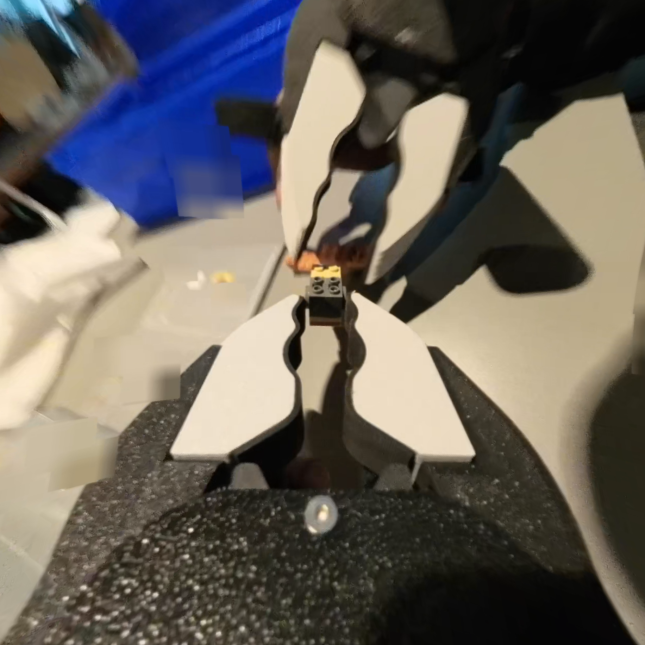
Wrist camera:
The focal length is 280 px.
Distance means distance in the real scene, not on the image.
The direct distance between point <387, 215> and point <435, 221> works out to 9.0 cm.
From point <604, 471> to point <381, 398> it is 11.5 cm.
Seen from the camera, point <552, 199> lies at a depth of 18.4 cm.
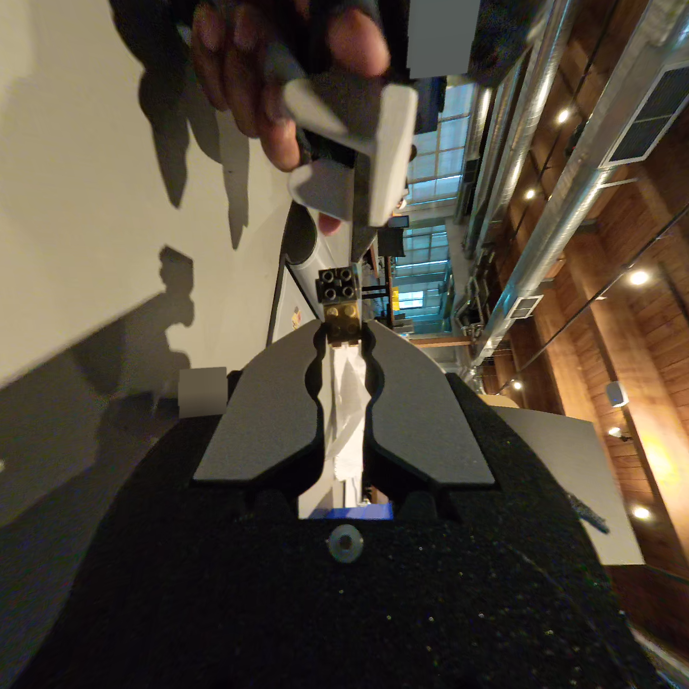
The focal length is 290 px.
The direct distance between point <411, 322> and point <288, 357> works out to 456.0 cm.
From point <657, 249> to point <549, 93> it is 301.5 cm.
Seen from the camera, point <549, 93> lies at a depth of 419.3 cm.
